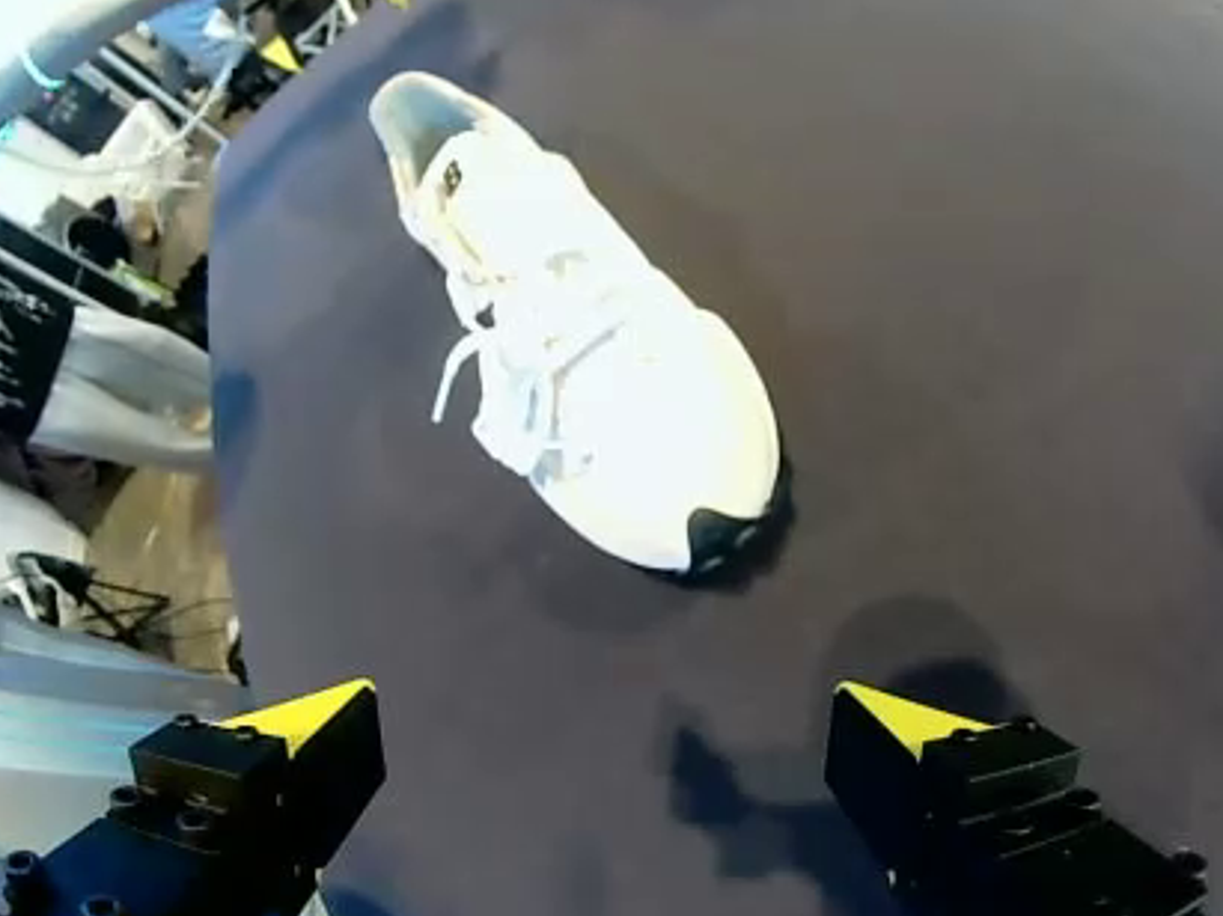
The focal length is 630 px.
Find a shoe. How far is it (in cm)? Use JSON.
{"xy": [581, 331], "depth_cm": 22.3}
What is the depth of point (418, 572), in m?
0.322
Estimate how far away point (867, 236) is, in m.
0.268
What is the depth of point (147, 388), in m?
1.422
